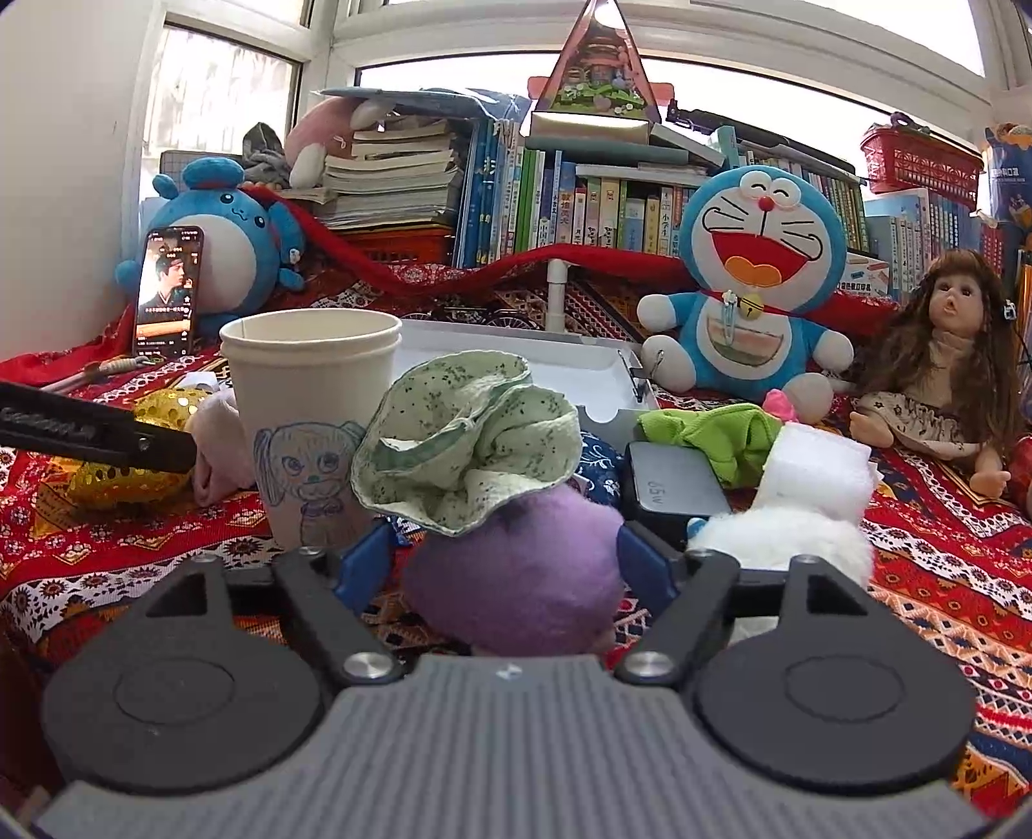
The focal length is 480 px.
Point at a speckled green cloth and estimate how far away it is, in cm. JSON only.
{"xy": [464, 435], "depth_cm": 14.7}
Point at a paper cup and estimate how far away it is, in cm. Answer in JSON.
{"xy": [309, 374], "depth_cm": 15.7}
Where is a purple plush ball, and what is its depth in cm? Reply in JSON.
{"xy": [532, 584], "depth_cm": 13.9}
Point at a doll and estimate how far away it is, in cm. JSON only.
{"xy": [915, 371], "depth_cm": 34.1}
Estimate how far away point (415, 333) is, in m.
0.509
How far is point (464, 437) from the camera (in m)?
0.148
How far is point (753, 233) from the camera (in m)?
0.377
